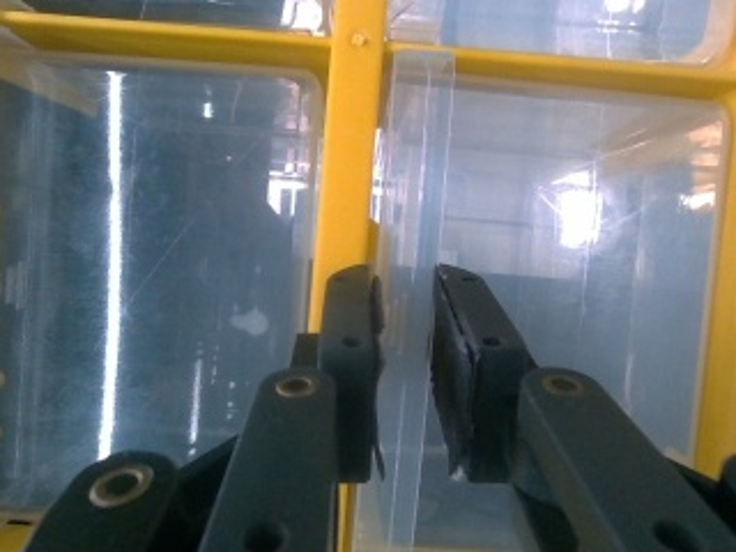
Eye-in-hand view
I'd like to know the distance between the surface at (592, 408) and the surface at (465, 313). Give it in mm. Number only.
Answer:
27
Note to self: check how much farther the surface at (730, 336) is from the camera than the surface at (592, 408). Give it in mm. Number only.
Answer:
45
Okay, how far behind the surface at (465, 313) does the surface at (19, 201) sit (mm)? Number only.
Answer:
29
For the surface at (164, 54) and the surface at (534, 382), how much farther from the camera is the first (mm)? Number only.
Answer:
40
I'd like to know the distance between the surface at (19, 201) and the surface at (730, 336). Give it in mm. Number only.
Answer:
170
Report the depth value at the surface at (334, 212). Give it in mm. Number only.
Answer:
112
